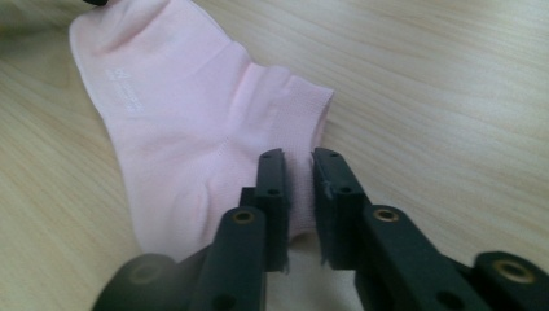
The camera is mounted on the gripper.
[request] How far is point 127,270 to the sock @ 188,117, in cm?
[reply] 8.6
[request] So how far is point 117,57 from point 473,108, in cm?
[reply] 20.1
[request] How far would I have to move to get from point 281,52 to point 348,287 in a straight line, in cm?
[reply] 13.1
[request] camera to point 281,52 distance pls
In cm, please.
[reply] 16.9
[request] So how far away from us is the sock @ 188,117 in this picture, in cm?
[reply] 13.1
[request] How far is point 127,270 from where the picture was taken, in cm?
[reply] 5.6
[request] From where this photo was taken, how far away is point 117,57, in cm?
[reply] 16.8
